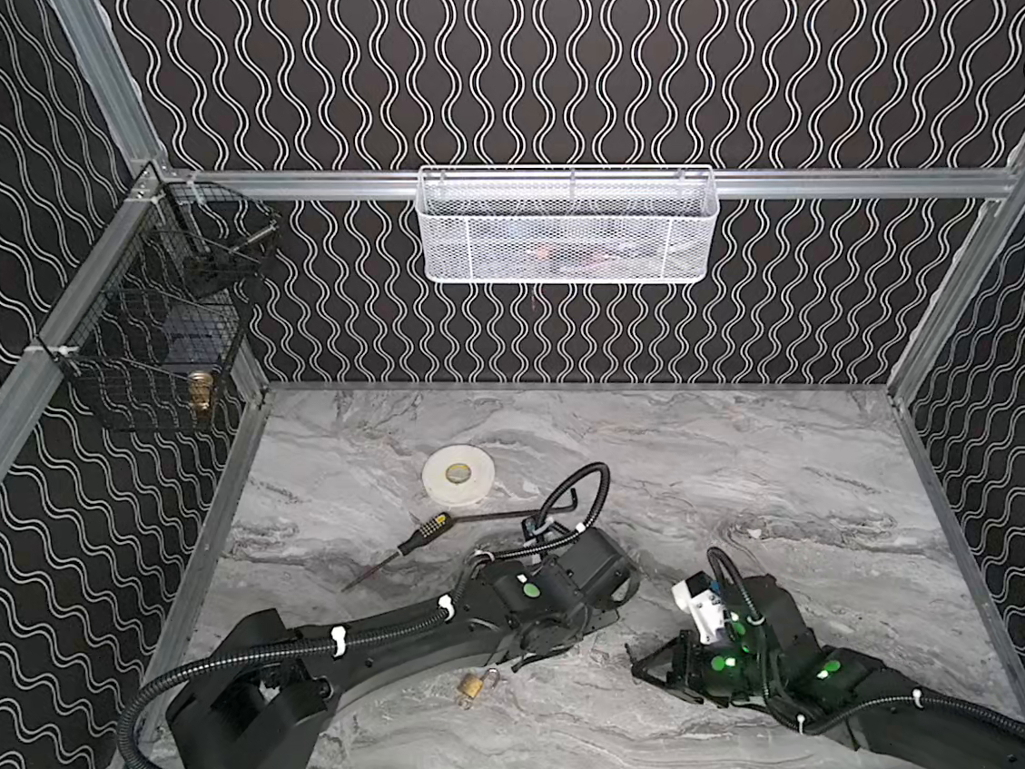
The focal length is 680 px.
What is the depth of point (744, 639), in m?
0.68
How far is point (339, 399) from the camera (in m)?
1.21
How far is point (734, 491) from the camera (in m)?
1.08
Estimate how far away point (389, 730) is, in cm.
85.3
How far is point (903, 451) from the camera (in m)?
1.14
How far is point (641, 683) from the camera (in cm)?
88.9
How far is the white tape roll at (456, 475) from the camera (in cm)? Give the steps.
Opposite edges: (431, 500), (481, 450)
Physical size ≈ 11.5 cm
Apparent size = sqrt((481 - 431)^2 + (500 - 450)^2) = 71 px
Depth = focal length * physical size / apparent size = 680 * 11.5 / 71 = 110.1 cm
